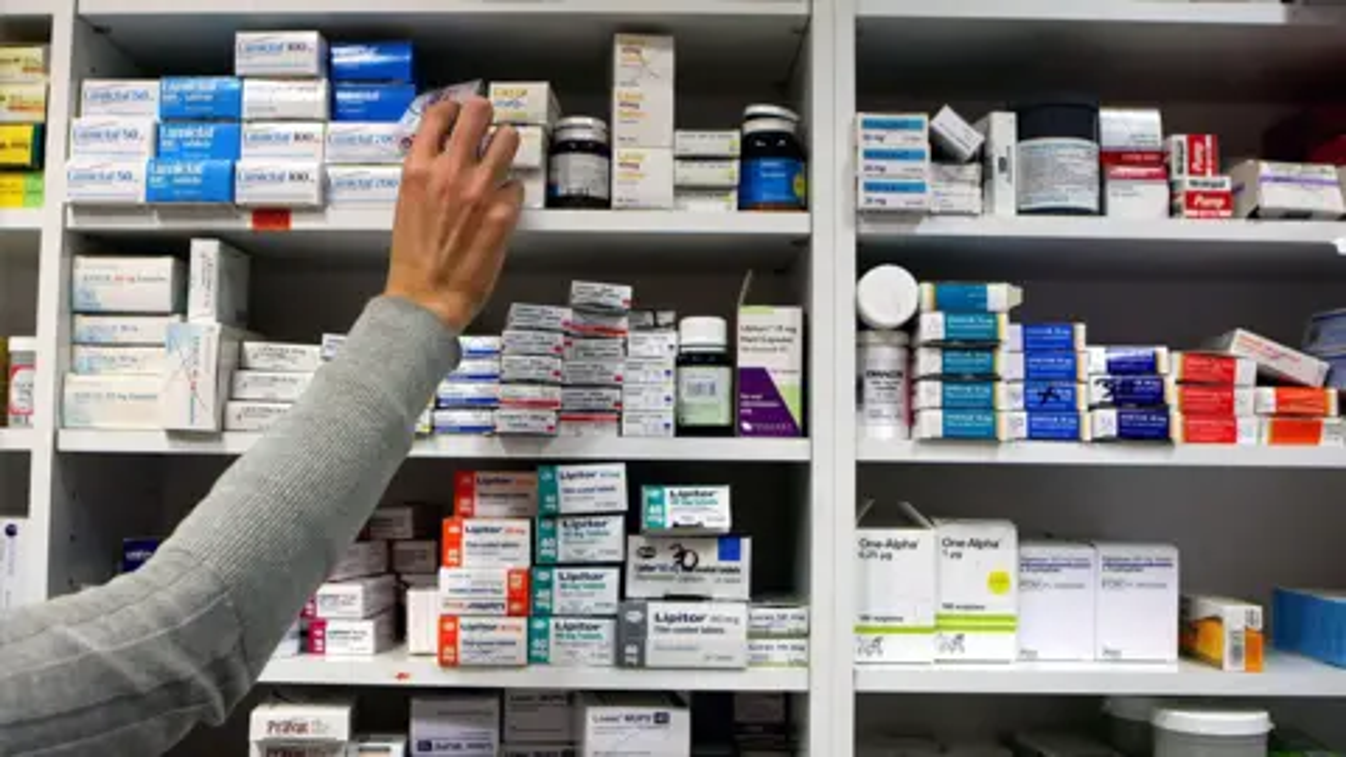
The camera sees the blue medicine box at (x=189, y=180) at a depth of 1.2 m.
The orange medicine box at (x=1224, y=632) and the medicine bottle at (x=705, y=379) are 0.5 m apart.
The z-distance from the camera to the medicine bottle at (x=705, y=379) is 1.2 m.
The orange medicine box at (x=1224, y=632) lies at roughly 1.2 m from the camera.
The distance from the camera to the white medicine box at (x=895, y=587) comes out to 1.2 m.
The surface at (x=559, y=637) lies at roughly 1.2 m from the camera.
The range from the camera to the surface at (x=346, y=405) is 0.7 m.
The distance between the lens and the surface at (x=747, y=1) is 1.2 m.
